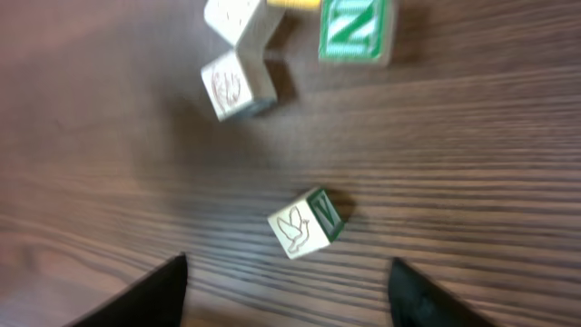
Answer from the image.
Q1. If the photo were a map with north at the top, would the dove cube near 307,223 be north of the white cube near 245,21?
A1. No

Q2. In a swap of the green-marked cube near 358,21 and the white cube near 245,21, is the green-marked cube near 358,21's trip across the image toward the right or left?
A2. Left

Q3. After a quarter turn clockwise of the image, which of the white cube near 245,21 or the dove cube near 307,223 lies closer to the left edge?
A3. The dove cube

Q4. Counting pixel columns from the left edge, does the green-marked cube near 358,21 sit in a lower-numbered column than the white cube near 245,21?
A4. No

